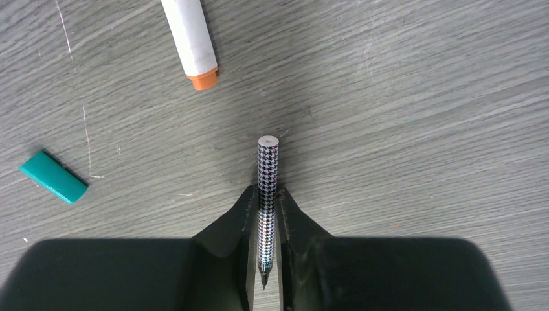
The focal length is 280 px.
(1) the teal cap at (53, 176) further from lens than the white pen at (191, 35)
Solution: yes
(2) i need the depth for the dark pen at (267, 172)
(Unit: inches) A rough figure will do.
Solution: 5 inches
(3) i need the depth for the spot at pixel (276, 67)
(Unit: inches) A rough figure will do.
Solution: 4 inches
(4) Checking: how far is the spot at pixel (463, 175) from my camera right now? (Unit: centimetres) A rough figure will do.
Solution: 14 centimetres
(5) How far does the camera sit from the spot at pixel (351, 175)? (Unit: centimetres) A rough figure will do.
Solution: 14 centimetres
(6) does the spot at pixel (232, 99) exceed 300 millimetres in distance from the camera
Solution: no
